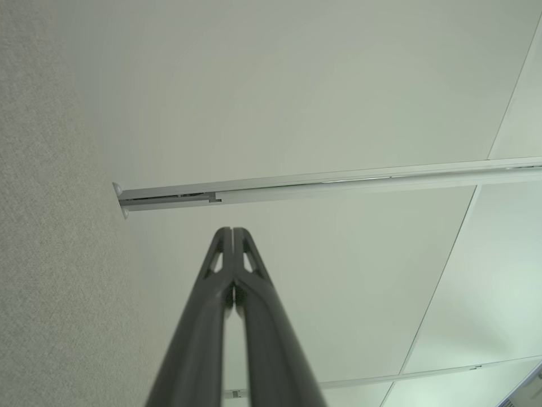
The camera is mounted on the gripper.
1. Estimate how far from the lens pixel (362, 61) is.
Approximately 65.3 cm.
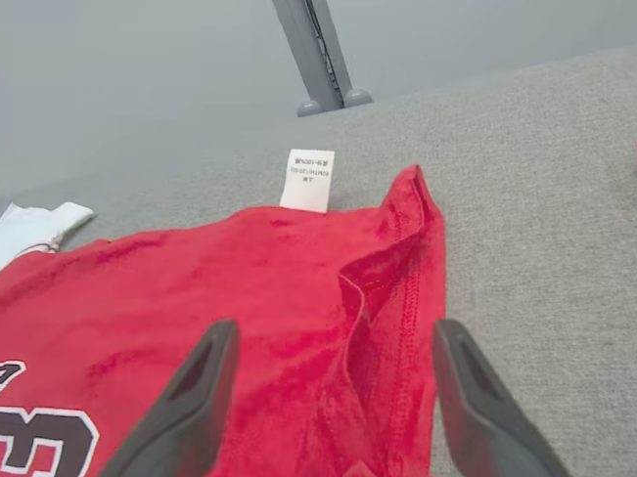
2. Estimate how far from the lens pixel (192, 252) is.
Approximately 26.1 cm.
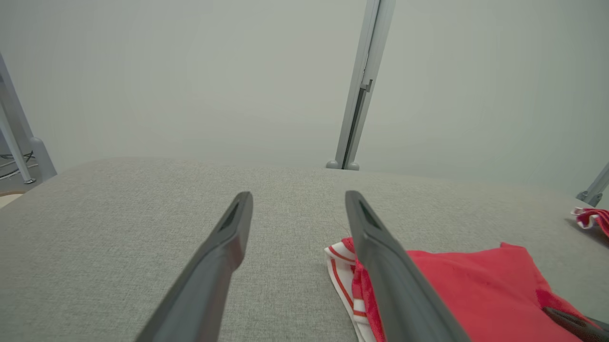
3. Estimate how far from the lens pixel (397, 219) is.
Approximately 31.8 cm.
